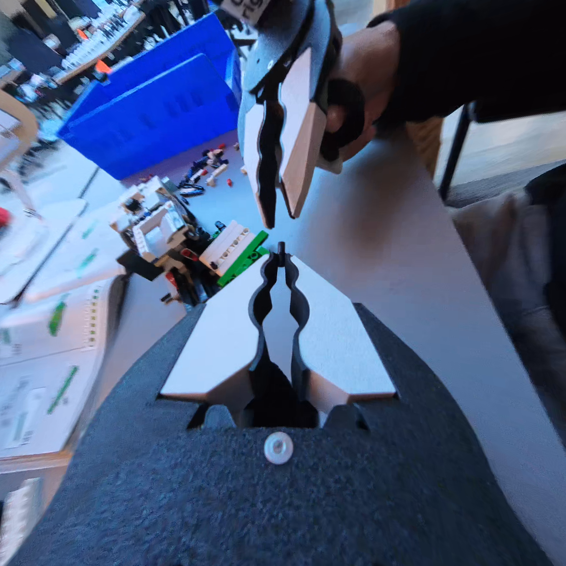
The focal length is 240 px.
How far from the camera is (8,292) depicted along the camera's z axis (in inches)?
15.31

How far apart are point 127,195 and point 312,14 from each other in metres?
0.23

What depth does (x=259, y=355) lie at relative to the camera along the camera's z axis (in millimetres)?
74

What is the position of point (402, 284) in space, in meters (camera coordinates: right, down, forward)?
(0.093, 0.001, 0.184)

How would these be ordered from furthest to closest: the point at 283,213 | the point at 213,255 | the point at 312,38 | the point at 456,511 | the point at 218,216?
1. the point at 218,216
2. the point at 283,213
3. the point at 213,255
4. the point at 312,38
5. the point at 456,511

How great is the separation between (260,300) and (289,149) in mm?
100

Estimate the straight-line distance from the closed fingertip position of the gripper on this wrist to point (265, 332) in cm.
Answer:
7.8

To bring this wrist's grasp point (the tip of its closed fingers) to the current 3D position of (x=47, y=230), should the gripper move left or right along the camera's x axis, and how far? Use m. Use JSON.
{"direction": "left", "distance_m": 0.449}

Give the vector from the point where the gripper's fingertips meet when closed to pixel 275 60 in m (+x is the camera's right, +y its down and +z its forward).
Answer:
(-0.005, -0.139, 0.011)

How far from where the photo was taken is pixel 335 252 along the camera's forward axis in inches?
8.61

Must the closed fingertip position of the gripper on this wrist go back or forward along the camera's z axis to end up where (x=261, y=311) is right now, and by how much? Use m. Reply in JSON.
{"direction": "back", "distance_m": 0.050}

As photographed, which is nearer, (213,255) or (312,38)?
(312,38)

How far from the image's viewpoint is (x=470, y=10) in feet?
0.66

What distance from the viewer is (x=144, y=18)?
9.444 ft

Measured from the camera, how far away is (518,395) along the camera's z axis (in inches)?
5.22

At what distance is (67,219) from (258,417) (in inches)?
20.70

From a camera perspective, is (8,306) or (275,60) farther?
(8,306)

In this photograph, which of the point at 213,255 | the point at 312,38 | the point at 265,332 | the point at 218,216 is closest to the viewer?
the point at 312,38

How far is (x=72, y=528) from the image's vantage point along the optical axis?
0.04m

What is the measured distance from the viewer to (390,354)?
75 mm

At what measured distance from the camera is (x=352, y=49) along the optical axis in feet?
0.63

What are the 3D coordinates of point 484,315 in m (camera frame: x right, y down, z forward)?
(0.132, 0.022, 0.156)

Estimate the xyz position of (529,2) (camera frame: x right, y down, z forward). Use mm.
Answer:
(203, -232, 196)

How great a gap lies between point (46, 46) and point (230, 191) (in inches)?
166.52

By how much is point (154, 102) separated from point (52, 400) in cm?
40.8

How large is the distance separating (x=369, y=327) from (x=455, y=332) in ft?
0.36

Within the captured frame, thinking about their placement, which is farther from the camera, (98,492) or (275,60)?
(275,60)
